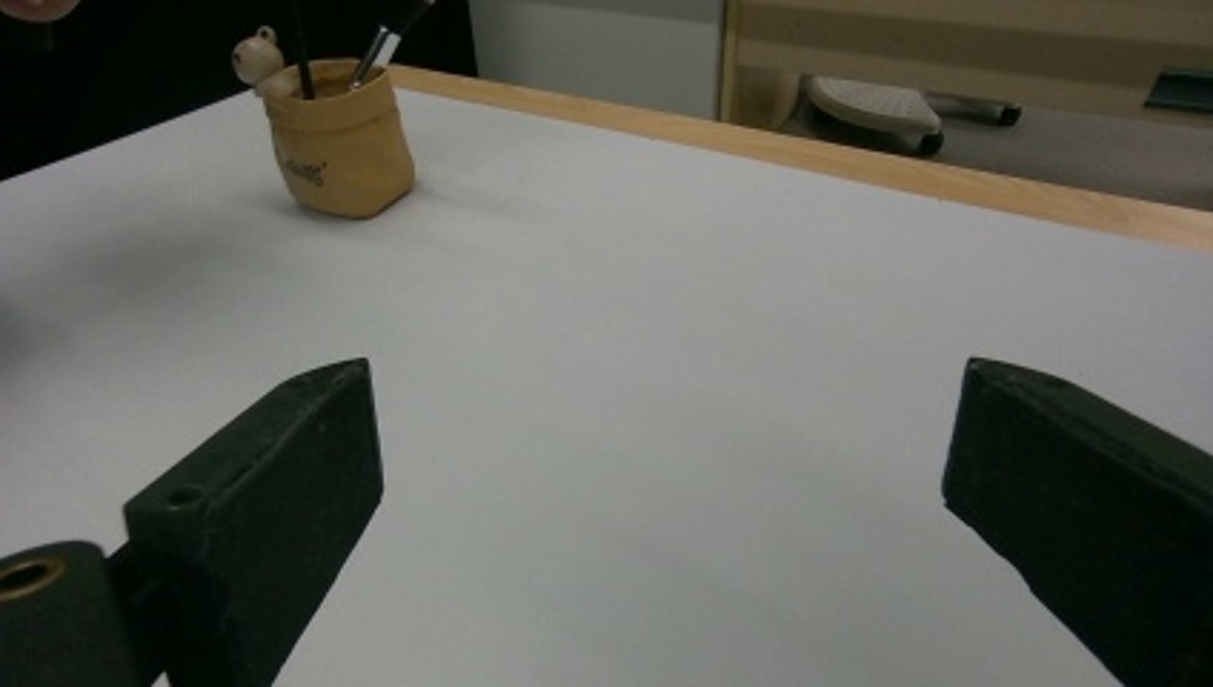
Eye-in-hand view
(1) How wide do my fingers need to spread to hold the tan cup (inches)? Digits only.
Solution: 3.1
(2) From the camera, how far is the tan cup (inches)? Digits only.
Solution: 14.4
